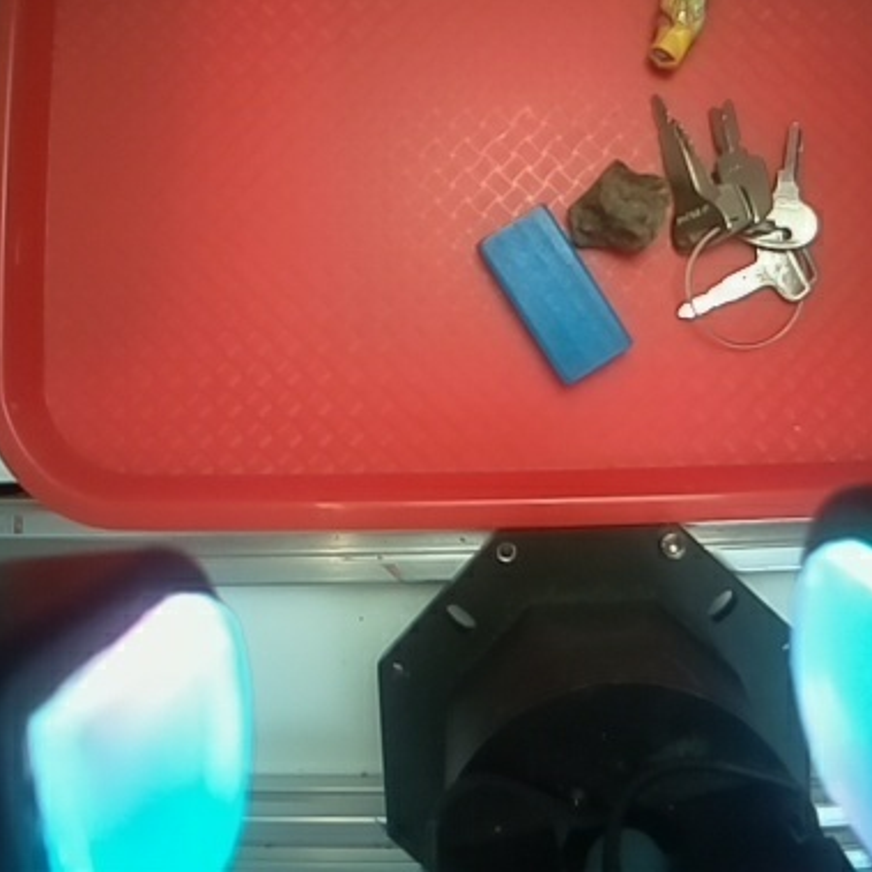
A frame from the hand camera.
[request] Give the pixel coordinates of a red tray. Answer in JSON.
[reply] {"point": [245, 116]}
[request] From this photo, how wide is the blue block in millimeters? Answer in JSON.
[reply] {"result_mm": 30}
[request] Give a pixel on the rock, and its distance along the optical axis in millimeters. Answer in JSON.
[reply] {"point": [620, 208], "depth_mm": 257}
